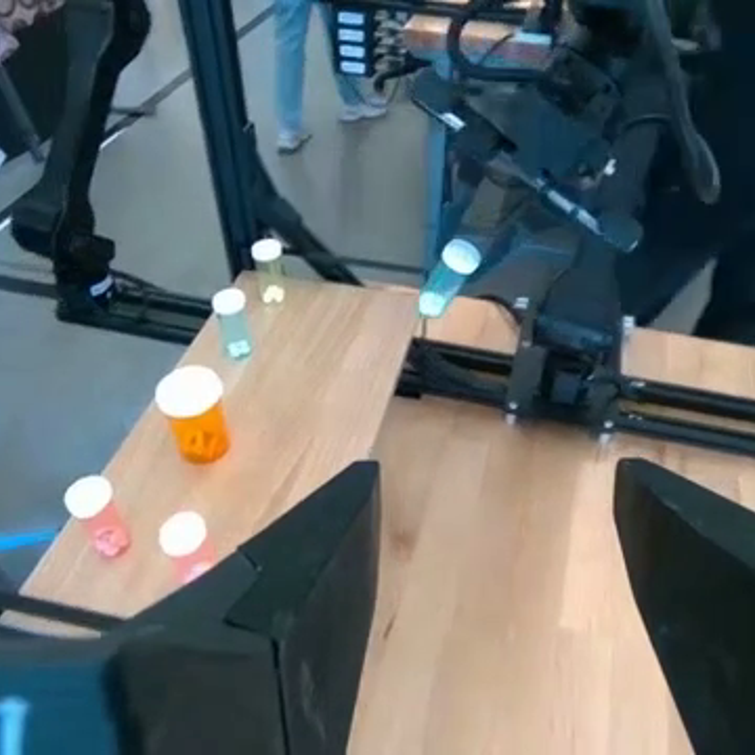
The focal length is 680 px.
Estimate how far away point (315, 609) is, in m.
0.07
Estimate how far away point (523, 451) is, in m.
0.74
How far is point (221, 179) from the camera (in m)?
0.66
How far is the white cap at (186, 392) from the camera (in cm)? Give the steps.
Physical size ~ 4.7 cm
Edges: (157, 407), (217, 377)
Size in pixels = sqrt((217 - 157)**2 + (407 - 377)**2) = 67 px
Distance from the camera = focal length * physical size / size in pixels = 680 * 4.7 / 67 = 47.7 cm
